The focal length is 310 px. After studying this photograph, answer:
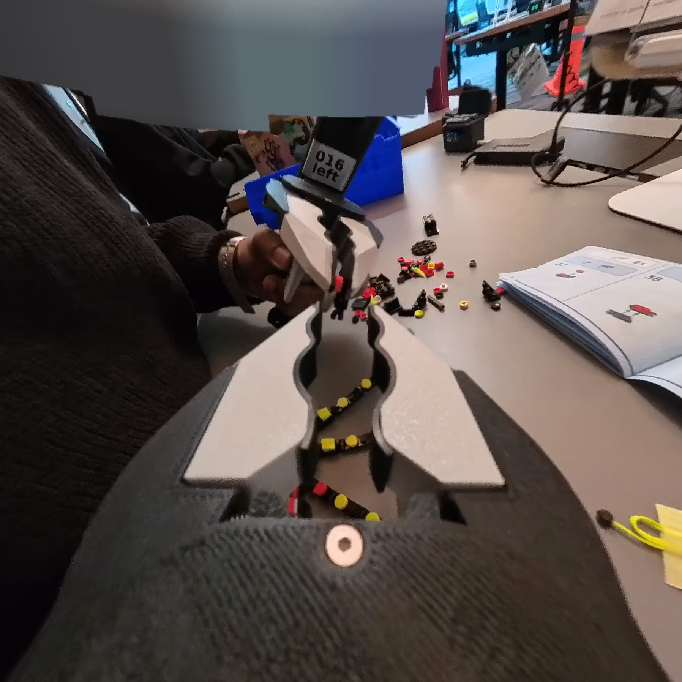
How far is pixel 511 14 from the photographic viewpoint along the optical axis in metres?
2.024

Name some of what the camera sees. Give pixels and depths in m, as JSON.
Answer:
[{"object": "open instruction booklet", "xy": [621, 309], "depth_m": 0.214}]

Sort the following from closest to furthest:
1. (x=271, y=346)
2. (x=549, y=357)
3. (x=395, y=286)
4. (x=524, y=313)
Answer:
1. (x=271, y=346)
2. (x=549, y=357)
3. (x=524, y=313)
4. (x=395, y=286)

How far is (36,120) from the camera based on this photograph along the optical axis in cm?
19.8

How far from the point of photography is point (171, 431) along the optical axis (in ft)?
0.246

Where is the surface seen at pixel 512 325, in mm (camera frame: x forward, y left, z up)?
(259, -147, 13)

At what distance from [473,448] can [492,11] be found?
23.496 ft

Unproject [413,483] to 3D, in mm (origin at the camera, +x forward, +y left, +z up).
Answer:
(68, -16, -32)

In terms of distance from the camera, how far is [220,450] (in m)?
0.070

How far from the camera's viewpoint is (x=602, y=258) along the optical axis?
0.273m

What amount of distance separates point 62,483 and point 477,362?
0.265m

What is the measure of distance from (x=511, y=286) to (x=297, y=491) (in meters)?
0.247

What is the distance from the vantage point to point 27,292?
0.152 m

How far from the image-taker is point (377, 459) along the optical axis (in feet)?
0.251

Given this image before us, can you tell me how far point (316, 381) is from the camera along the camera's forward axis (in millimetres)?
284

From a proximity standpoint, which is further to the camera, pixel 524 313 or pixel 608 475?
pixel 524 313

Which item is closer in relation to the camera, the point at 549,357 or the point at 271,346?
the point at 271,346

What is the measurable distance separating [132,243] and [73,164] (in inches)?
2.35
